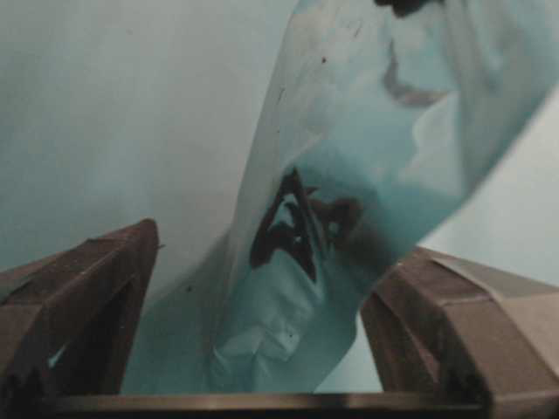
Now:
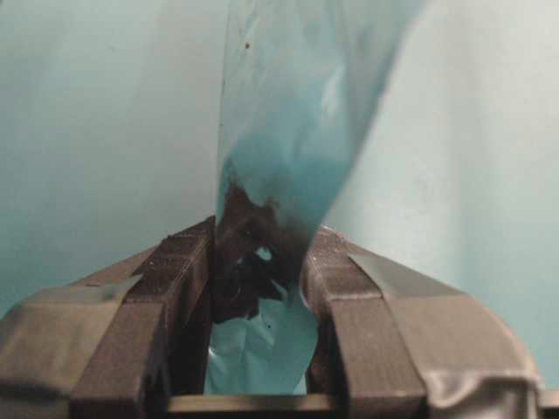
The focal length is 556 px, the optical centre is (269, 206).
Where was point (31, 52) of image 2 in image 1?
[76, 45]
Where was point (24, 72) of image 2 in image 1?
[69, 63]
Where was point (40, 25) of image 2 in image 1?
[87, 21]
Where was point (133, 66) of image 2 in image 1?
[174, 73]
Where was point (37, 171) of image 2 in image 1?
[76, 160]
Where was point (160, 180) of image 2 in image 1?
[193, 184]
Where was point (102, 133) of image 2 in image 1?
[141, 133]
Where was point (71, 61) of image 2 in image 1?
[115, 59]
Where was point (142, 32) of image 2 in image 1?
[185, 42]
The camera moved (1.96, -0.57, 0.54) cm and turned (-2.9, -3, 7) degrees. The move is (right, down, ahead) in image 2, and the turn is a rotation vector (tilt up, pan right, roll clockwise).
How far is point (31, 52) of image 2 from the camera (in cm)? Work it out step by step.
In image 1: (76, 45)
Lens distortion: small
Without the rotation = (76, 45) rotated by (2.9, 3, -7) degrees = (86, 40)
Parallax in x = 86 − 31 = 55 px
Pixels from centre = 86 − 269 = -183 px
Depth = (focal length × move right − pixels from centre × move ahead) / parallax = (556 × 1.96 − (-183) × 0.54) / 55 = (1089.76 − (-98.82)) / 55 = 1188.58 / 55 = 21.6 cm
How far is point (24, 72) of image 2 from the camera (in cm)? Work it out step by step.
In image 1: (69, 63)
Lens distortion: small
Without the rotation = (69, 63) rotated by (2.9, 3, -7) degrees = (81, 59)
Parallax in x = 81 − 24 = 57 px
Pixels from centre = 81 − 269 = -188 px
Depth = (focal length × move right − pixels from centre × move ahead) / parallax = (556 × 1.96 − (-188) × 0.54) / 57 = (1089.76 − (-101.52)) / 57 = 1191.28 / 57 = 20.9 cm
